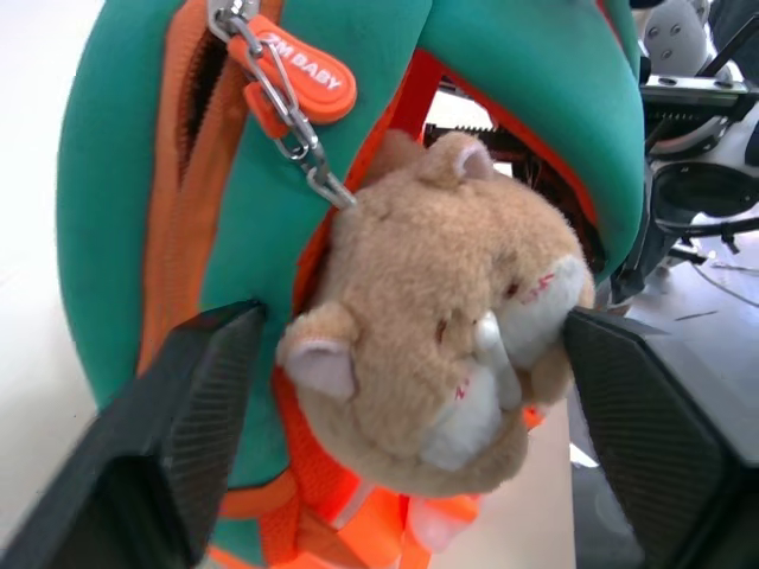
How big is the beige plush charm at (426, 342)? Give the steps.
Real size ≈ 7.1 cm
Endpoints: (350, 468), (523, 186)
Size in the image = √((523 − 350)² + (468 − 186)²) = 331 px
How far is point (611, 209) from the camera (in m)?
0.116
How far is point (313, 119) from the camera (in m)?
0.084
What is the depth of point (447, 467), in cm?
9.8
